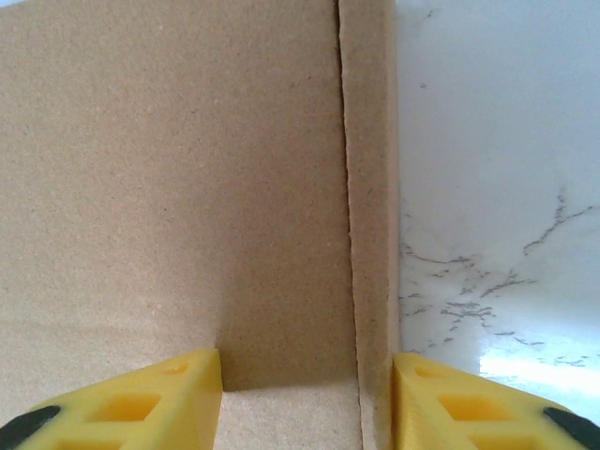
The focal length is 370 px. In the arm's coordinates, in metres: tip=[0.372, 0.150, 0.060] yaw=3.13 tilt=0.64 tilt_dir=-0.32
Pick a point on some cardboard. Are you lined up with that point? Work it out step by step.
Cardboard: pixel (281, 233)
Where the gripper would land if it went straight down: (329, 347)
Error right in the image ~ -0.014 m
Error up in the image ~ 0.031 m
Image right, in the arm's axes = (cos(yaw), sin(yaw)) = (cos(3.13), sin(3.13)) = (-1.000, 0.012)
Image up, in the arm's axes = (-sin(yaw), cos(yaw)) = (-0.012, -1.000)
Move = error right * image right + error up * image up = -0.014 * (-1.000, 0.012) + 0.031 * (-0.012, -1.000) = (0.014, -0.031) m
New position = tip + move = (0.372, 0.150) + (0.014, -0.031) = (0.386, 0.119) m
Distance to move = sqrt(0.014**2 + (-0.031)**2) = 0.034 m
Lined up (within 0.02 m)? 0.034 >= 0.02, so no
